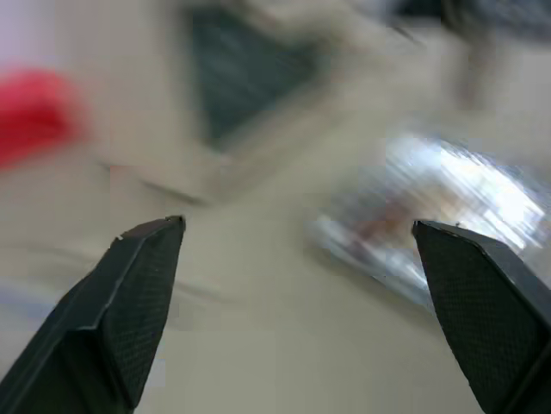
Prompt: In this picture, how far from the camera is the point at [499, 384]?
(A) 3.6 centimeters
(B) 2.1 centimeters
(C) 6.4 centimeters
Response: C

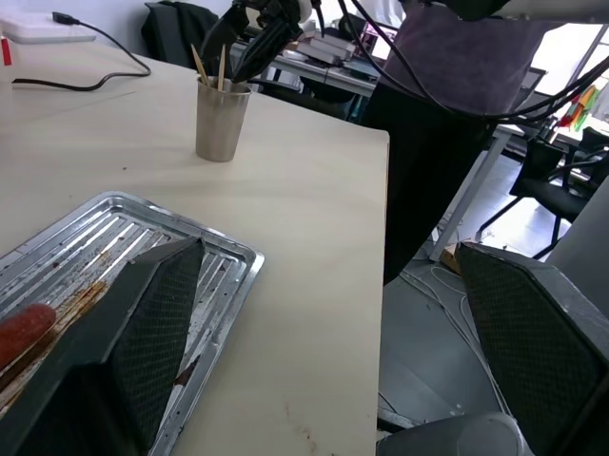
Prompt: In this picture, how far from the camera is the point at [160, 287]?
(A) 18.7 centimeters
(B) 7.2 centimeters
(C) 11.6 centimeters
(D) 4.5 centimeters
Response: B

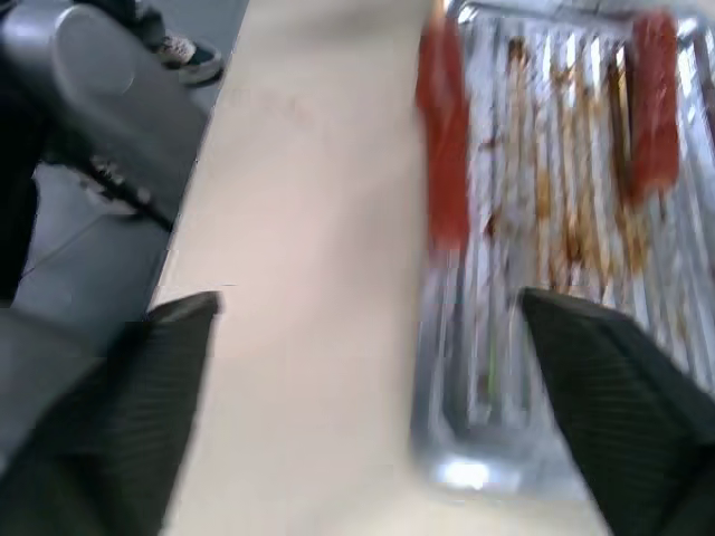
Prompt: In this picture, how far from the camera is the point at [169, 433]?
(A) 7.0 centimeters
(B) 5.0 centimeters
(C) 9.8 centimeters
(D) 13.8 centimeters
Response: A

